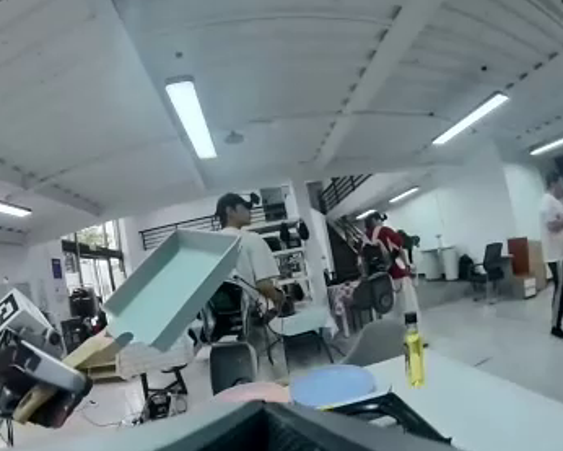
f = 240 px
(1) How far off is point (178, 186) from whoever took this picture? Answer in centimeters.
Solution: 413.8 cm.
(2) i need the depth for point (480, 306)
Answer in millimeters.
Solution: About 3242 mm.
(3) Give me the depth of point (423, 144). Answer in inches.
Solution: 164.8 in or so.
